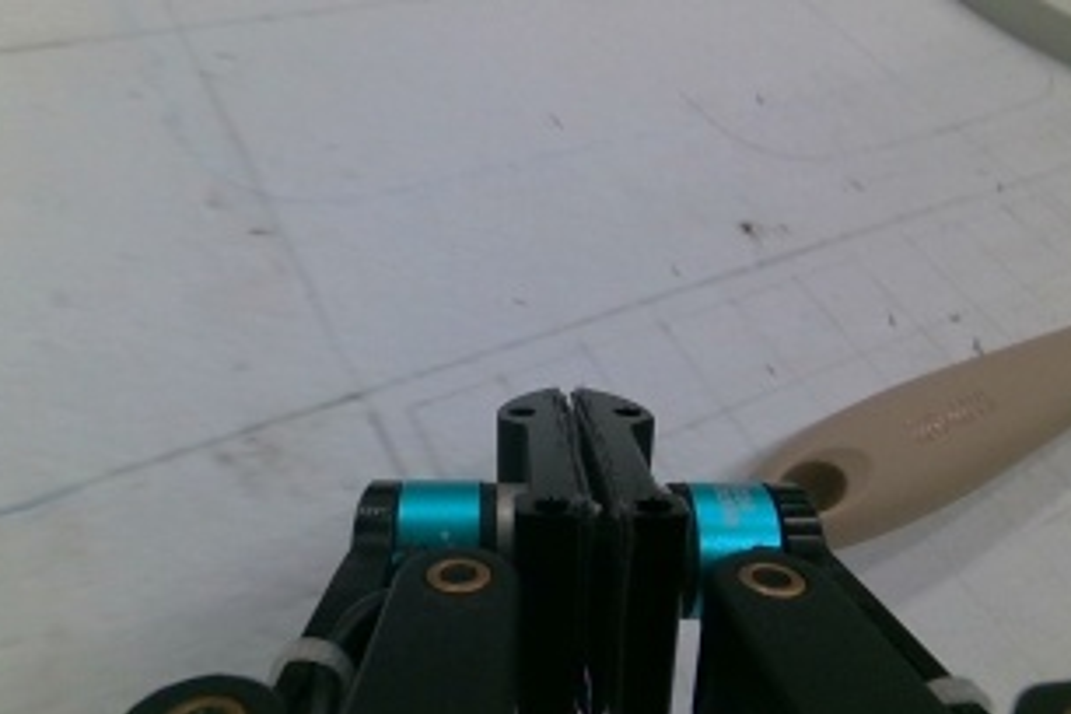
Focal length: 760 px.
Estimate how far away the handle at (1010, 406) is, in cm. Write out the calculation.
Actual span ~ 2.3 cm
Opposite edges: (986, 354), (1031, 453)
Apparent span = sqrt((1031 - 986)**2 + (453 - 354)**2) = 109 px
Distance from the camera = focal length * actual span / apparent span = 760 * 2.3 / 109 = 16.0 cm
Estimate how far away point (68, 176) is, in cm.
16.5
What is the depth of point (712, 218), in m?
0.187
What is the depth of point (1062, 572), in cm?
14.3
